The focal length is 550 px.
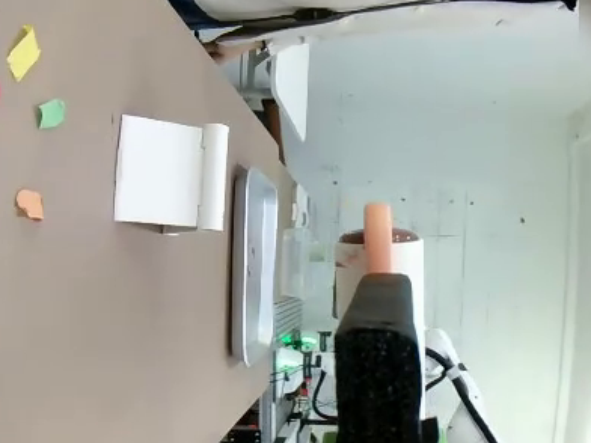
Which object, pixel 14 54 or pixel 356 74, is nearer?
pixel 14 54

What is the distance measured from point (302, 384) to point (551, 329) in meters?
2.085

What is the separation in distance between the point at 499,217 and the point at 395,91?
1.192 meters

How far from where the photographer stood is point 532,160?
368.7cm

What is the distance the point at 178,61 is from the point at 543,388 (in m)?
3.657

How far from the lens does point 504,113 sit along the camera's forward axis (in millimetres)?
3777

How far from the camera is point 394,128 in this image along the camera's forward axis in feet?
12.980

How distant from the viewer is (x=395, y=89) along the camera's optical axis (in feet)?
12.789

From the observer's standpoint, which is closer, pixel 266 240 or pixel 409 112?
pixel 266 240

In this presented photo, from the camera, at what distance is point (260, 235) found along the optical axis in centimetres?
115.4

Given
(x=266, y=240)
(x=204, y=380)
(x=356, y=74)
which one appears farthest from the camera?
(x=356, y=74)

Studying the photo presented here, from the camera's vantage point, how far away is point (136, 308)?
1.799 ft

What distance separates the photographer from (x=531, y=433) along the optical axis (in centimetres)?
345.8

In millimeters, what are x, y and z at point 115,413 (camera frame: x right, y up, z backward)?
(-178, -181, -489)

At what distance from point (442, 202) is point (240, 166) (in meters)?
3.057

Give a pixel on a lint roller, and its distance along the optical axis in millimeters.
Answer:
(379, 351), 102 millimeters

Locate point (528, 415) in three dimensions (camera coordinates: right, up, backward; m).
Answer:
(1.657, -1.360, -3.484)

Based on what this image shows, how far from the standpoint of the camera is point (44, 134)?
37.8cm
